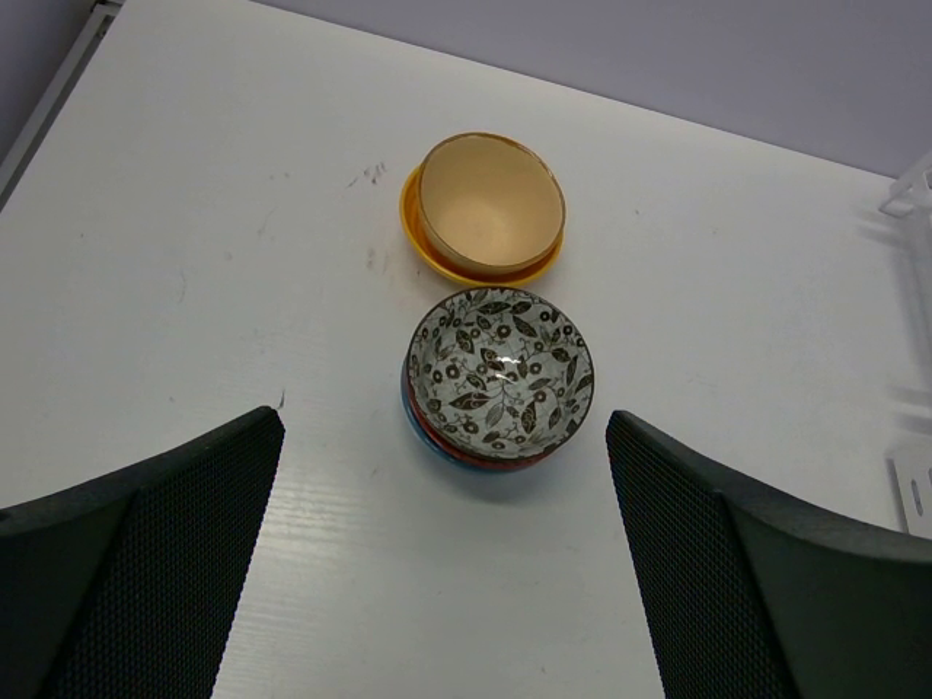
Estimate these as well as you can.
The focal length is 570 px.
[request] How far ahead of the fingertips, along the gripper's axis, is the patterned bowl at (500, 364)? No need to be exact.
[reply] 7 inches
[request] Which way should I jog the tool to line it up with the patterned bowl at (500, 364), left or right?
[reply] Right
